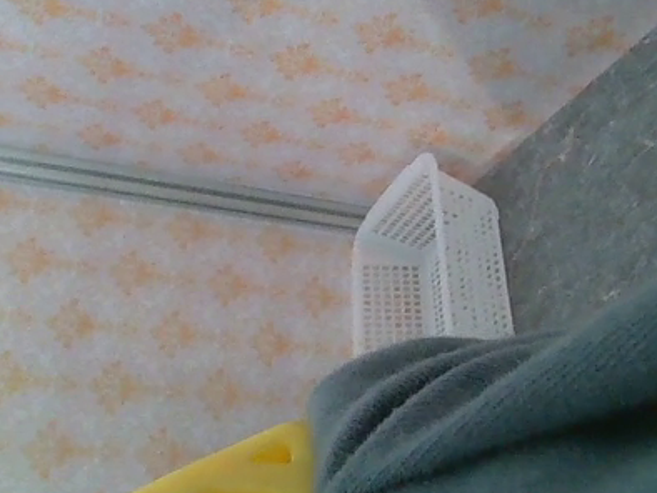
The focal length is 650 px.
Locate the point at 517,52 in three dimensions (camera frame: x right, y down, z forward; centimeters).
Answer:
(18.6, -19.1, 62.7)

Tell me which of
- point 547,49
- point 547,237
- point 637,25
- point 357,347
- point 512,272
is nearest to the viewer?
point 637,25

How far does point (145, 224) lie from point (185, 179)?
0.079 m

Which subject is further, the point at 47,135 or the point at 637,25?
the point at 47,135

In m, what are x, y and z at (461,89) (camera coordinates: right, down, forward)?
(0.141, -0.168, 0.684)

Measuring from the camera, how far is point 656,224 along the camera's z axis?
0.549 m

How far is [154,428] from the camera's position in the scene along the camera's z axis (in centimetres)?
77.0

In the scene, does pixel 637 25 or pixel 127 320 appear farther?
pixel 127 320

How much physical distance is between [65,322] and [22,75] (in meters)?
0.289

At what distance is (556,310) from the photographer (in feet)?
2.162

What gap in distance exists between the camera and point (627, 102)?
1.957 ft

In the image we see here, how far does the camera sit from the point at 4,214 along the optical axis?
796 mm

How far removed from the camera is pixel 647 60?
0.577 metres

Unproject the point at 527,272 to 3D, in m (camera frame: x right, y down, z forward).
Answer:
(0.217, 0.028, 0.711)

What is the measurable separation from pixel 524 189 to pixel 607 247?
153mm

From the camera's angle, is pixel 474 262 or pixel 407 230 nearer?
pixel 474 262

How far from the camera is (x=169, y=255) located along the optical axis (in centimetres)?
85.1

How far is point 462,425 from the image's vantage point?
67mm

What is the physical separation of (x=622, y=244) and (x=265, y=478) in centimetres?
57.6

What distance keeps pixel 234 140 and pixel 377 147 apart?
175 mm

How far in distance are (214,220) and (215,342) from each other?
0.549 feet

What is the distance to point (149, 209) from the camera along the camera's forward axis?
2.838 ft

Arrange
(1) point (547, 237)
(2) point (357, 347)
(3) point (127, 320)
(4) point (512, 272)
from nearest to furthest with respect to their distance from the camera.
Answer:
(1) point (547, 237) < (4) point (512, 272) < (3) point (127, 320) < (2) point (357, 347)
